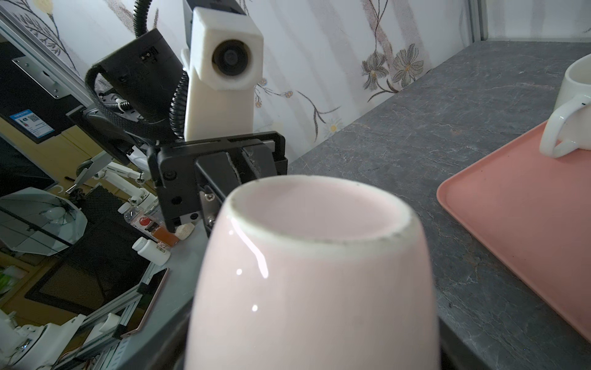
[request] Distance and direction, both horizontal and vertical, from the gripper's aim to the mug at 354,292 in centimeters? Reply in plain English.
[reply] 1.3 cm right and 4.1 cm up in the gripper's own frame.
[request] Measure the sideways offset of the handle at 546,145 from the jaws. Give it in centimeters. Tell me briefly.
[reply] About 31.4 cm right, I think.
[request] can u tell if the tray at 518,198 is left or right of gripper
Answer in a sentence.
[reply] That's right.
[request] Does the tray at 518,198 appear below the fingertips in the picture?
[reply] No.
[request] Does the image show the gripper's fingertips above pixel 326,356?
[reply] Yes.
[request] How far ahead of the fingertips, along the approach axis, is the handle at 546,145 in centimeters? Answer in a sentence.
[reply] That'd be 19.0 cm.
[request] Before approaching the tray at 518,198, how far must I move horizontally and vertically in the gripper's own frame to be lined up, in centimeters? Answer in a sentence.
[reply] To line the gripper up with the tray at 518,198 in its own frame, it should move 28.8 cm right and 6.0 cm down.
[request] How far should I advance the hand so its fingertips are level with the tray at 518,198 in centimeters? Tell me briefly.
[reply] 17.1 cm ahead.
